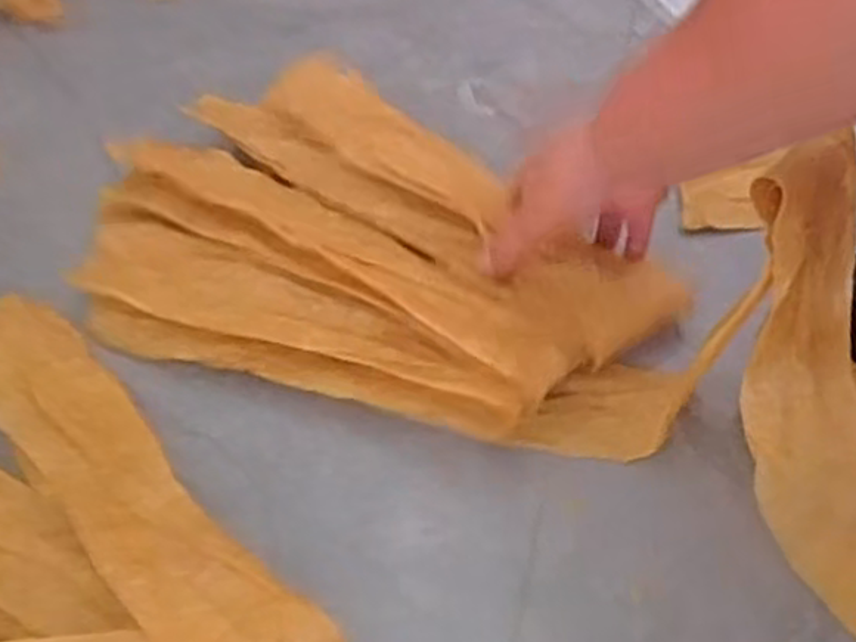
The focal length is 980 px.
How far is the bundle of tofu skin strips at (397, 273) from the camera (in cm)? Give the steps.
Edge pixels: (110, 148), (757, 308)
True span ≈ 43.2 cm
Span in the image = √((757 - 110)² + (308 - 148)²) = 666 px
Distance from the camera = focal length × true span / span in the image = 980 × 43.2 / 666 = 63.6 cm
